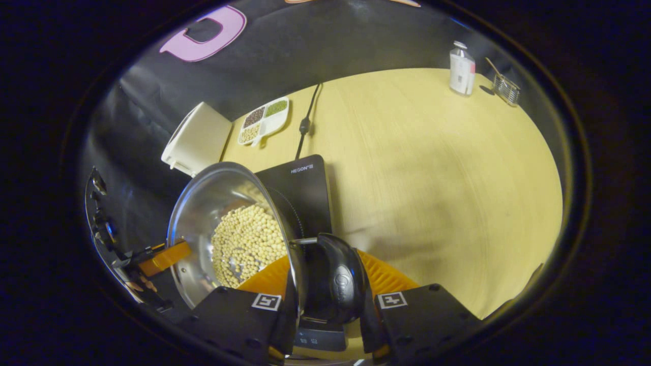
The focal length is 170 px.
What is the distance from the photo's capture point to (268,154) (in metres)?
0.33

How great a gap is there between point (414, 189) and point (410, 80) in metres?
0.34

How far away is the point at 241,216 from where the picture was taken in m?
0.21

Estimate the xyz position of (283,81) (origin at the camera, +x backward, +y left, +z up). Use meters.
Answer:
(-0.363, 0.124, 0.341)

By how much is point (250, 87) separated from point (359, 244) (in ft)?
1.70

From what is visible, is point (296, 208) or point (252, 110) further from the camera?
point (252, 110)

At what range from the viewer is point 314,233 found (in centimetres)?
17.8

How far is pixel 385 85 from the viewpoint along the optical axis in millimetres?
307

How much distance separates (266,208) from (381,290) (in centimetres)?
16.5

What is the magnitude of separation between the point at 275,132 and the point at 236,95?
0.24 m

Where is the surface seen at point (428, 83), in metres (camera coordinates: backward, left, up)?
(-0.269, -0.257, 0.298)

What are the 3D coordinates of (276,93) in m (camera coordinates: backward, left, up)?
(-0.403, 0.151, 0.320)

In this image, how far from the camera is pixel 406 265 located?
0.17 meters

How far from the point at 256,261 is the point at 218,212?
10.8cm

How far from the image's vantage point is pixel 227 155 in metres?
0.39

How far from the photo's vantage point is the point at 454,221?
0.17 meters

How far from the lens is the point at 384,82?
31.4cm

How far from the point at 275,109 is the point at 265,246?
370mm

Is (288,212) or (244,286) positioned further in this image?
(288,212)

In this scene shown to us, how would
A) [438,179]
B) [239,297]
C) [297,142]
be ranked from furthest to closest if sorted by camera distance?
[297,142], [438,179], [239,297]

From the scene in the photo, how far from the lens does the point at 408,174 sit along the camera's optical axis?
8.62 inches

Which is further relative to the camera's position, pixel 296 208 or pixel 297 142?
pixel 297 142

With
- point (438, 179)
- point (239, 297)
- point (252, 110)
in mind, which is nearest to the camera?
point (239, 297)
